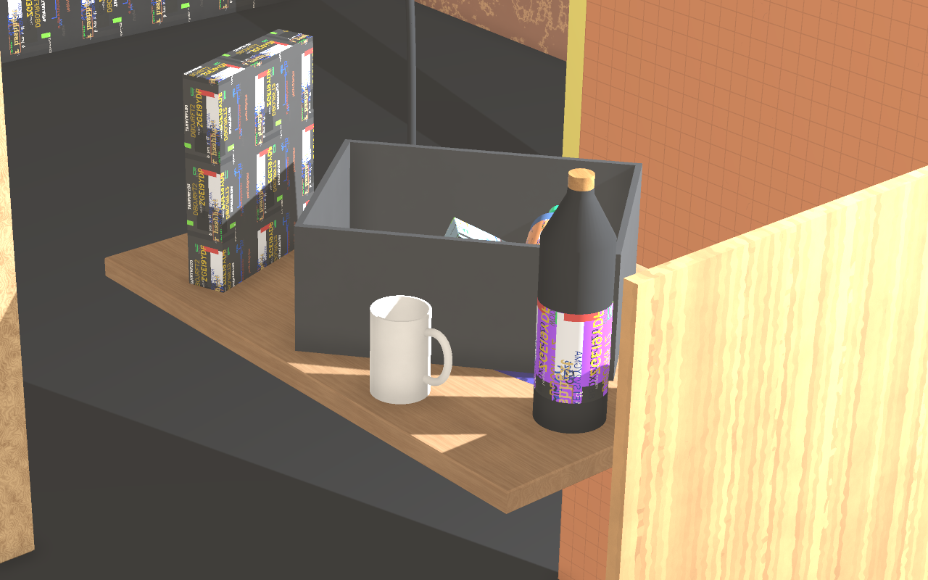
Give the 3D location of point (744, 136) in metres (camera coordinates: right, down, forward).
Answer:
(0.421, -0.230, 3.297)

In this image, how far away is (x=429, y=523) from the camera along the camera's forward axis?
4.095 metres

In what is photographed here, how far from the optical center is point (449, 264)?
2667mm

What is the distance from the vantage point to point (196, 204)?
2866 millimetres

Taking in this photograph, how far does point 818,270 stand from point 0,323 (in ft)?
5.948

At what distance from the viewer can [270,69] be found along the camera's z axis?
2873 millimetres

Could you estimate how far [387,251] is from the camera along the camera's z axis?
2.672m

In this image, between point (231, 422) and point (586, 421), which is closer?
point (586, 421)

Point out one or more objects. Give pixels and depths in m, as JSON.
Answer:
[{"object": "box", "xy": [247, 156], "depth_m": 2.873}]

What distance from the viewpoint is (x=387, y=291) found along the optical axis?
2.695 m

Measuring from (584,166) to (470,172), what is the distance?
15.3 cm

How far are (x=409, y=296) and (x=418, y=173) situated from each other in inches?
11.71

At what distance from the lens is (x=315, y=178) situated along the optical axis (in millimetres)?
5615

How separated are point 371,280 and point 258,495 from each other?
155.9 centimetres

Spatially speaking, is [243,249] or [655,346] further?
[243,249]

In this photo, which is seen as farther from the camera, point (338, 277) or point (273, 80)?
point (273, 80)

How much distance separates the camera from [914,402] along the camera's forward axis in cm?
260.0

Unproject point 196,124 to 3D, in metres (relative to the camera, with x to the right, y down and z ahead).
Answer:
(-0.343, -0.212, 2.817)
